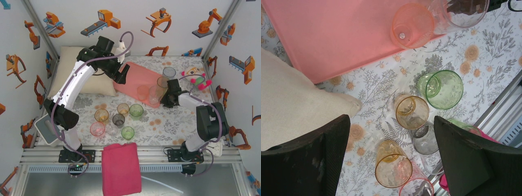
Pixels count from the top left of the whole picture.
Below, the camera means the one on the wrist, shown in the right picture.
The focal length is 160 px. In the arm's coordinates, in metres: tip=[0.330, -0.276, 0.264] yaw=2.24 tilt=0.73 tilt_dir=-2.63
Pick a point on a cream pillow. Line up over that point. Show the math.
Cream pillow: pixel (293, 106)
Going straight down, the gripper lands at: (377, 90)
Gap right in the image ≈ -0.143 m
Gap up in the image ≈ -0.011 m
Image right, in the arm's axes = (cos(yaw), sin(yaw)) = (cos(2.24), sin(2.24)) = (-0.620, 0.784)
Image up, in the arm's axes = (-sin(yaw), cos(yaw)) = (-0.784, -0.620)
Move = gap right × image right + gap up × image up = -0.143 × (-0.620, 0.784) + (-0.011) × (-0.784, -0.620) = (0.097, -0.105) m
New position = tip + move = (0.330, -0.276) + (0.097, -0.105) = (0.427, -0.381) m
Length of the move = √(0.097² + (-0.105)²) = 0.143 m
Lined up before the move (within 0.02 m)? 0.143 ≥ 0.02, so no
